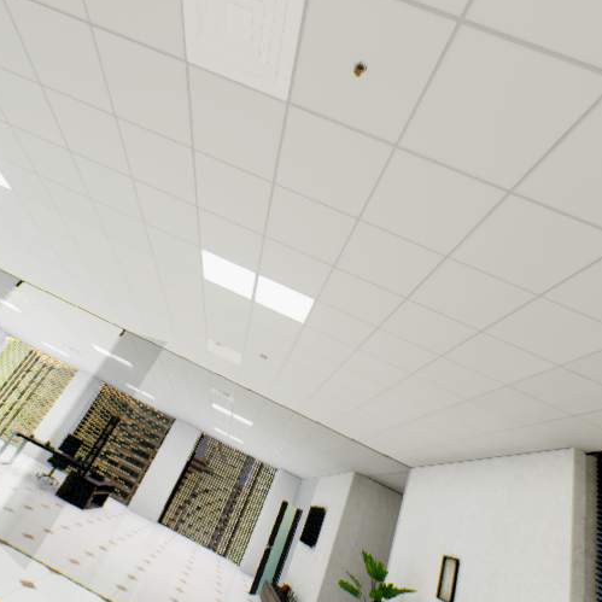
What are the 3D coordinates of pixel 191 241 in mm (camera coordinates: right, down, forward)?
(-869, -468, 2952)

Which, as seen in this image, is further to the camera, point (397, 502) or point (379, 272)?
point (397, 502)

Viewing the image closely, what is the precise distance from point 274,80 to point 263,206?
0.81m

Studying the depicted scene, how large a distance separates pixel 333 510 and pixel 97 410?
78.1 meters

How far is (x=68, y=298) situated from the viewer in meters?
5.90

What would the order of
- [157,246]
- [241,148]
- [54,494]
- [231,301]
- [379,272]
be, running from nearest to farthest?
[241,148] → [379,272] → [157,246] → [231,301] → [54,494]

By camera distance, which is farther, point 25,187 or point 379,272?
point 25,187

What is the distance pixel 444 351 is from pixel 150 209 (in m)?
2.40

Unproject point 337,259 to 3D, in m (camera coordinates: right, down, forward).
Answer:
(0.22, -0.26, 2.46)

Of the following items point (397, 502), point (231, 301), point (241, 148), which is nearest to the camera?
point (241, 148)

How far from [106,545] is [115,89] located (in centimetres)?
780

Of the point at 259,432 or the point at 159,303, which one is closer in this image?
the point at 159,303

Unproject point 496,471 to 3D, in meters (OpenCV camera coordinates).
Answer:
(1.97, 1.72, 4.19)

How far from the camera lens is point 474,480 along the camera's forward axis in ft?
14.6

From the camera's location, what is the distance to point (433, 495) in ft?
16.9

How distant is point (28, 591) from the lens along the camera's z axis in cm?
383

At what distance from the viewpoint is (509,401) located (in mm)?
3146

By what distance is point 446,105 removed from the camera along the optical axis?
4.70ft

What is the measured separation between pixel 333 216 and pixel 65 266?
4.00 metres

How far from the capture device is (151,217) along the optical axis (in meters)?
2.87

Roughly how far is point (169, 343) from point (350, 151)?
4706mm

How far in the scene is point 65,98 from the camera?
2115mm

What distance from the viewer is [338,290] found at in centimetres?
274
